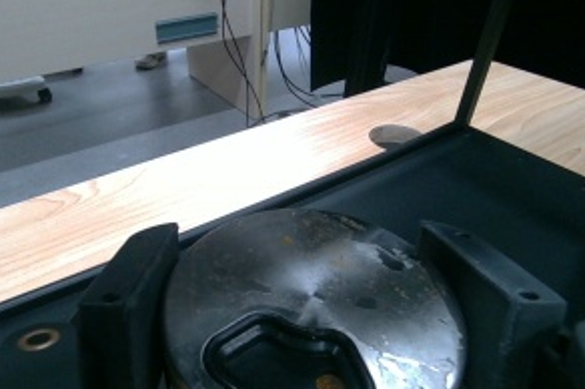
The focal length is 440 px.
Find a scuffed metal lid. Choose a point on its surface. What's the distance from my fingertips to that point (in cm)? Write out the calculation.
Where the fingertips would meet: at (292, 254), depth ≈ 11.2 cm
Scuffed metal lid: at (313, 319), depth ≈ 7.1 cm
Ahead = object depth − fingertip depth = 7.1 − 11.2 = -4.1 cm
Right of the fingertips ≈ 0.0 cm
Down from the fingertips ≈ 0.8 cm
Straight-line distance = √(ahead² + right² + down²) = √((-4.1)² + 0.0² + 0.8²) = 4.2 cm
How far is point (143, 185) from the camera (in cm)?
34.4
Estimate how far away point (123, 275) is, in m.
0.076
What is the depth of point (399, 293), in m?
0.075
